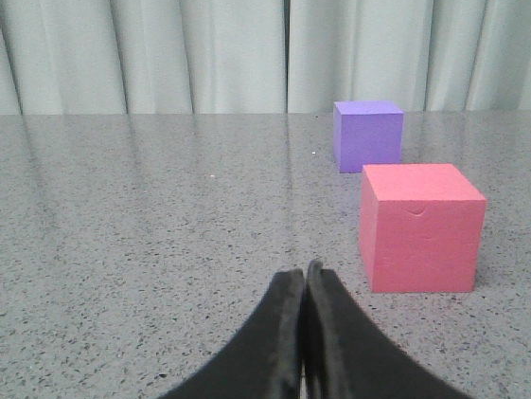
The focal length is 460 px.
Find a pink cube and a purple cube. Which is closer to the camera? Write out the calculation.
Pink cube: at (421, 209), depth: about 25.2 cm
Purple cube: at (366, 136), depth: about 44.9 cm
Comparison: 25.2 < 44.9
Closer to the camera: pink cube
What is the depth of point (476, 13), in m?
0.665
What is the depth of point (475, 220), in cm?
25.5
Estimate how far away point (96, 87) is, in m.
0.688
